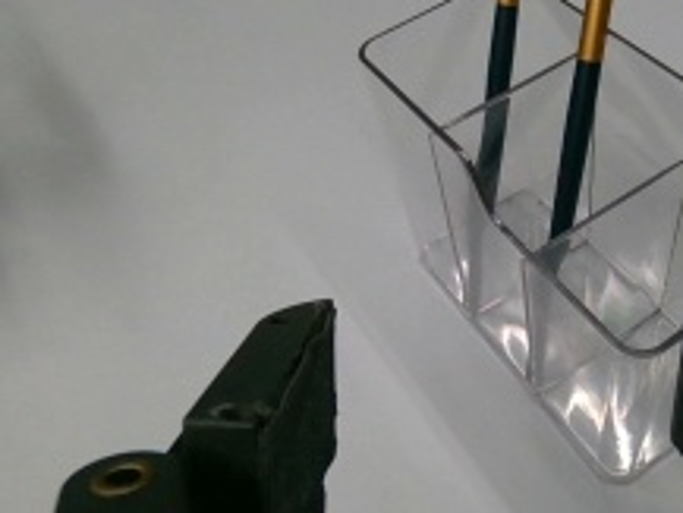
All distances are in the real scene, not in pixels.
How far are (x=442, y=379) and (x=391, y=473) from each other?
1.56 inches

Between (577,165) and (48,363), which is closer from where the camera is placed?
(577,165)

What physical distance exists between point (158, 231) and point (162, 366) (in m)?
0.078

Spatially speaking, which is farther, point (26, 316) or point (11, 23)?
point (11, 23)

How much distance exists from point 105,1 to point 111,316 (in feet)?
0.870

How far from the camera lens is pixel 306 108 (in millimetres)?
371

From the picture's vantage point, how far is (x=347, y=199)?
1.057 feet

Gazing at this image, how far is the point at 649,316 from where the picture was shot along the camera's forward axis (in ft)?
0.745

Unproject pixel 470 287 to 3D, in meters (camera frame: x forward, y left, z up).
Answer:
(0.239, -0.046, -0.011)

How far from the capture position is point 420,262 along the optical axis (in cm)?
28.8

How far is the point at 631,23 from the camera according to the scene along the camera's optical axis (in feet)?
1.152

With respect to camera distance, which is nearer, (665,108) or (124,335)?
(665,108)

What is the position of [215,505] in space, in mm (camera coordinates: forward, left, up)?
(71, 13, -26)

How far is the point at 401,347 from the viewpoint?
0.868 ft

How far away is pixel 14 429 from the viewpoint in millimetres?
293

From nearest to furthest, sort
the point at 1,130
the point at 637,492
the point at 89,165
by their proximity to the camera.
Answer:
the point at 637,492 → the point at 89,165 → the point at 1,130

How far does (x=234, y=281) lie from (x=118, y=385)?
6.3cm

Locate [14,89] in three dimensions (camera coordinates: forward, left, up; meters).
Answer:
(0.449, 0.193, 0.099)

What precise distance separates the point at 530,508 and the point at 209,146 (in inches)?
9.72

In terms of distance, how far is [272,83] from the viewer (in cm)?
39.3

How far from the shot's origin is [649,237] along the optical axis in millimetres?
197

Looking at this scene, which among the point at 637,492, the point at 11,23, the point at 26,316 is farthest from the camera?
the point at 11,23

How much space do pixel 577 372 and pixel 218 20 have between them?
34.5cm
